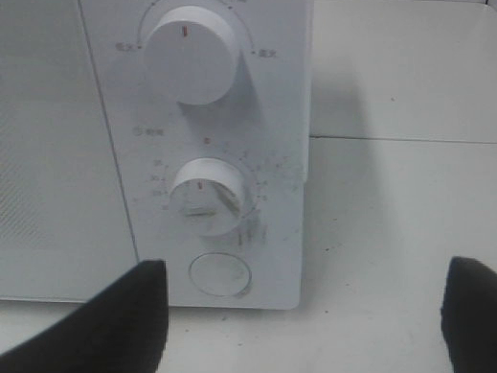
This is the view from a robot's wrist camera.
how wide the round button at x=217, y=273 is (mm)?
My estimate is 35 millimetres.
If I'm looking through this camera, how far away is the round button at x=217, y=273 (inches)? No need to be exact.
That's 11 inches.
